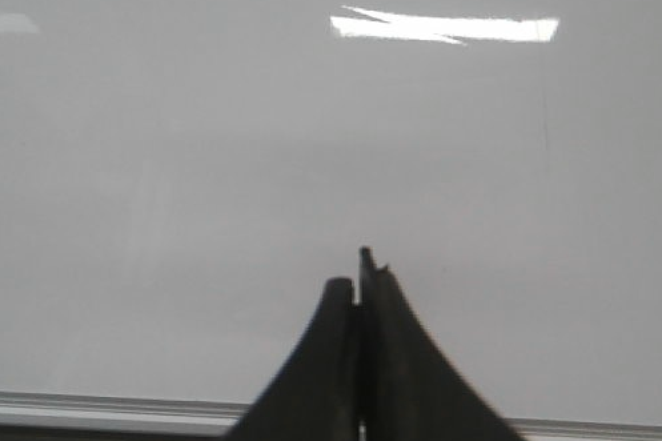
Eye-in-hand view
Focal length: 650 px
- distance from fingertips to the frame rail @ [91, 408] in inches?
- 12.0in
